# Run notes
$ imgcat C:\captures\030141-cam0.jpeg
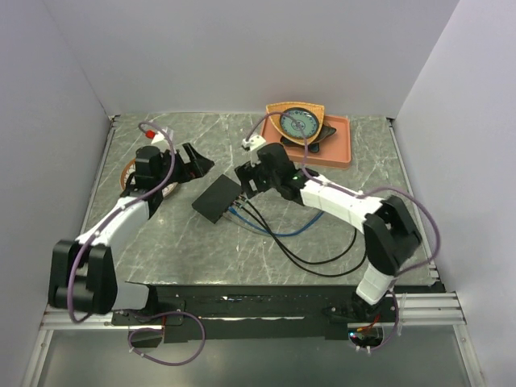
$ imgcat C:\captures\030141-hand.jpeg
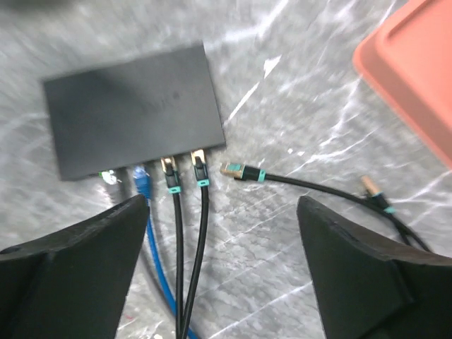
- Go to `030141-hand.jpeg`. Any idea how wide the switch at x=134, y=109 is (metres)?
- 0.095 m
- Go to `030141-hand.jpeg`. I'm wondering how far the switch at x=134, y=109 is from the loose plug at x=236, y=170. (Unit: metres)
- 0.111 m
